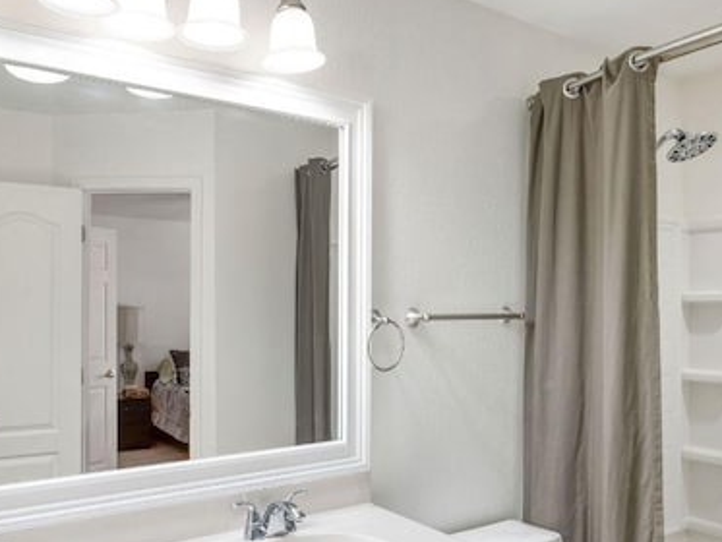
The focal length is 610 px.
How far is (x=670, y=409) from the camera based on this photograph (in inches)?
112

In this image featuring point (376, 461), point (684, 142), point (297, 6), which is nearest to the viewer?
point (297, 6)

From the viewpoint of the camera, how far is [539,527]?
2.07 m

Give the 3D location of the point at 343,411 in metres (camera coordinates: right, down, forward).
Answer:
(-0.06, 0.40, 1.72)

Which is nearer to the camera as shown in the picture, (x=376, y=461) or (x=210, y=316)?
(x=210, y=316)

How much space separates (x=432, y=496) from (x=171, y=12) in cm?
156

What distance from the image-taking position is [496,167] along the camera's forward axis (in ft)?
7.19

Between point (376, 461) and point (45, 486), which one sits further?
point (376, 461)

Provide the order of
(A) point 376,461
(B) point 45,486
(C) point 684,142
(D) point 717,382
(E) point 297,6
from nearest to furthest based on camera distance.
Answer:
(B) point 45,486
(E) point 297,6
(A) point 376,461
(C) point 684,142
(D) point 717,382

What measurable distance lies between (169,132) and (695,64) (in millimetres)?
2376

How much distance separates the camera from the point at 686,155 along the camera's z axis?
7.40 ft

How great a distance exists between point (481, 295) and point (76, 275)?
1.31 meters

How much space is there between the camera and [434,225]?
1987 millimetres

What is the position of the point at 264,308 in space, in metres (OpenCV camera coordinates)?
(-0.27, 0.10, 1.63)

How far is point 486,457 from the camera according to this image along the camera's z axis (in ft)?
6.89

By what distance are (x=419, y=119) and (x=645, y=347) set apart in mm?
936

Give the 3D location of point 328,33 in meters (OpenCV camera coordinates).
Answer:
(-0.10, -0.65, 1.74)

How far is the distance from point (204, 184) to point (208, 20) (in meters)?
0.39

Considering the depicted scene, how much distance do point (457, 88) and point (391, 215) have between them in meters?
0.51

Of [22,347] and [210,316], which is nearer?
[22,347]

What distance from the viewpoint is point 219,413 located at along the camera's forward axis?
1508mm

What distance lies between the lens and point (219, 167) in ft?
5.07

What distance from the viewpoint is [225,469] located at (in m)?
1.47
